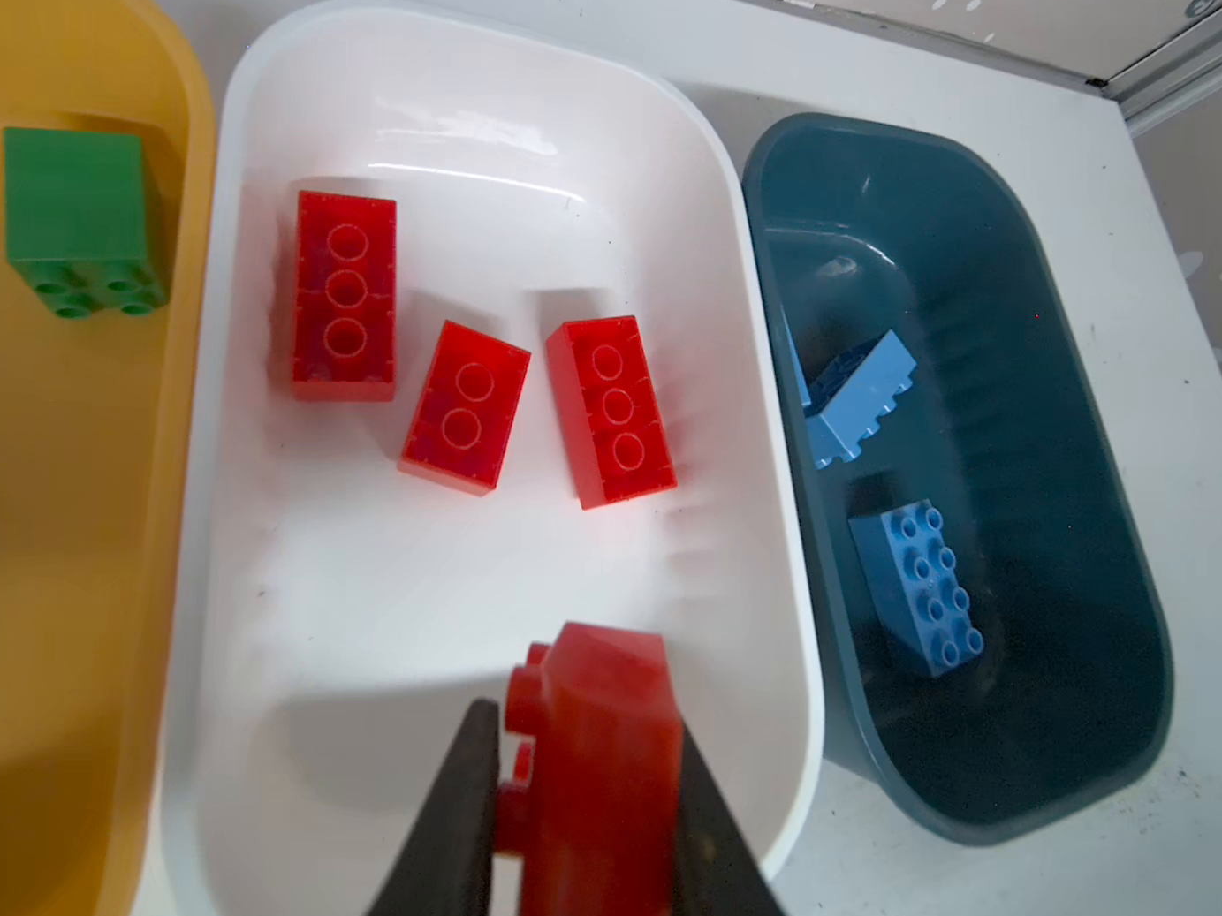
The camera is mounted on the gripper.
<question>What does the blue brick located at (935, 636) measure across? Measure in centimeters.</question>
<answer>~4 cm</answer>
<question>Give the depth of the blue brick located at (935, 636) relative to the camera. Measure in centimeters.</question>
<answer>~25 cm</answer>
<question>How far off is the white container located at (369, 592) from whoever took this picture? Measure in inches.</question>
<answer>~8 in</answer>
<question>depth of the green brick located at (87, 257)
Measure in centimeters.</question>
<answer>~16 cm</answer>
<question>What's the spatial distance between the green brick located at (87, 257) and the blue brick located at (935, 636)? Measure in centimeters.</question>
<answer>~32 cm</answer>
